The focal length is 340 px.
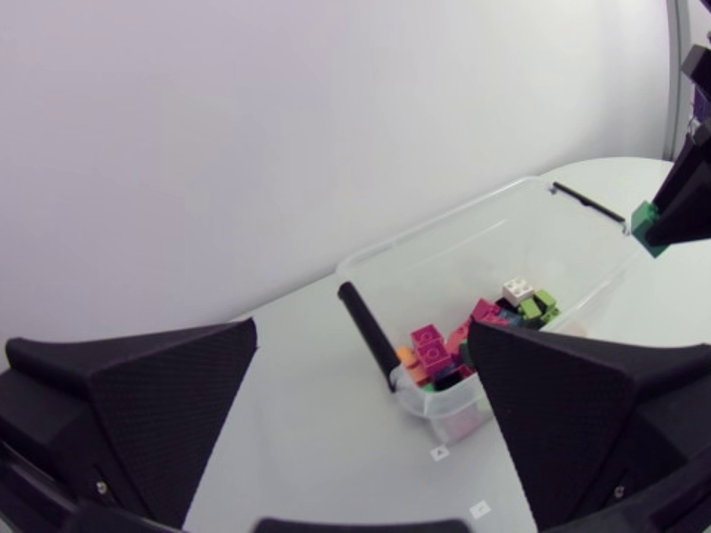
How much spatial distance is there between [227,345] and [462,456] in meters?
0.33

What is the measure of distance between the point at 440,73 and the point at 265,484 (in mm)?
680

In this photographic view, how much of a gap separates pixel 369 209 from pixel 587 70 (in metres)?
0.70

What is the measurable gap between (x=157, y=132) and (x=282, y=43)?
221 millimetres

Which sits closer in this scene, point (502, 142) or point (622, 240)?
point (622, 240)

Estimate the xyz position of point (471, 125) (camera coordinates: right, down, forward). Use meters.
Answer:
(0.226, -0.272, 0.583)

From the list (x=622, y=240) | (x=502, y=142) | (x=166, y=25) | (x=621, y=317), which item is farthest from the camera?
(x=502, y=142)

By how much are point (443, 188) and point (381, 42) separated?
1.005 feet

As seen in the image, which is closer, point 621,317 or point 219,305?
point 621,317

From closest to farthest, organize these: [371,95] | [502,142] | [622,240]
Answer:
[622,240] < [371,95] < [502,142]

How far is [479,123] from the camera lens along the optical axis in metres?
0.59

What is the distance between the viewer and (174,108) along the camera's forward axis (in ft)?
1.25

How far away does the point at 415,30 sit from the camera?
0.45 m

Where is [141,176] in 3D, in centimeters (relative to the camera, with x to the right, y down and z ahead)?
(-31.9, -12.7, 41.3)

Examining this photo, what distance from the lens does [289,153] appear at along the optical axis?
49.2cm

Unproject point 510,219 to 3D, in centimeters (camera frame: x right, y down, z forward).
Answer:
(19.4, -5.6, 38.7)

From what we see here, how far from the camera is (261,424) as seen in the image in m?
0.41

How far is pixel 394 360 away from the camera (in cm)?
23.0

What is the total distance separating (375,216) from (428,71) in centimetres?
28.1

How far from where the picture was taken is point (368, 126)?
1.694 ft

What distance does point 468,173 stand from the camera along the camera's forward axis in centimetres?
63.8

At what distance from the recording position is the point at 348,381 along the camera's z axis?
16.99 inches

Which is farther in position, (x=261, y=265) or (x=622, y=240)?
(x=261, y=265)
